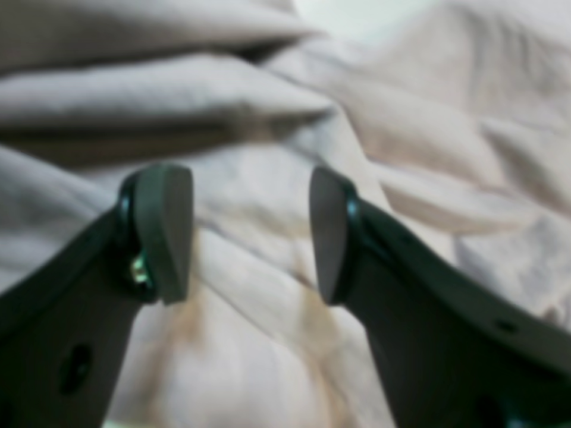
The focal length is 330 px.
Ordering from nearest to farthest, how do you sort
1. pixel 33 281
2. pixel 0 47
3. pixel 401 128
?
pixel 33 281
pixel 0 47
pixel 401 128

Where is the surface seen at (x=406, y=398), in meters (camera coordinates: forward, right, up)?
(0.074, 0.026, -0.041)

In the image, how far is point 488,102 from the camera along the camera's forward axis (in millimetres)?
194

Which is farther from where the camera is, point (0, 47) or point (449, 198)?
point (449, 198)

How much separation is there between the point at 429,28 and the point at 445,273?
0.548ft

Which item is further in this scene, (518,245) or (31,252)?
(518,245)

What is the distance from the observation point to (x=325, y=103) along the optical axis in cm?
14.7

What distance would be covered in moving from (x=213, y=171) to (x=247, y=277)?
5.2cm

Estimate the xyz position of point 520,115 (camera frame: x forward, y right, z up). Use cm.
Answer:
(20.2, 13.4, 5.7)

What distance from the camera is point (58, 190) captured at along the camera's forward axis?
0.353 feet

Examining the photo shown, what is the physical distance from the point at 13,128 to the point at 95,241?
7.1 cm

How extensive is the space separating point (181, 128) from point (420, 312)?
105mm

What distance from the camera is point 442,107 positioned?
0.591 ft

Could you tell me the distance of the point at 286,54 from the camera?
154mm

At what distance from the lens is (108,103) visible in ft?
0.380

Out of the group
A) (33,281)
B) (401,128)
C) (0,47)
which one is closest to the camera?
(33,281)

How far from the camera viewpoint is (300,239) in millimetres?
152

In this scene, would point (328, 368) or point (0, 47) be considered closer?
point (0, 47)

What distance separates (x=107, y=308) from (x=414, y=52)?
185 millimetres

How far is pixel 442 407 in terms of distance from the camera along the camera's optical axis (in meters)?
0.064

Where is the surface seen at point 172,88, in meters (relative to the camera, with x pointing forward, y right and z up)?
(0.122, -0.044, 0.049)

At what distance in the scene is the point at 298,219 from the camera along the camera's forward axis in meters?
0.143

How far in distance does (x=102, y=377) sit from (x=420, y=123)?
0.555 feet
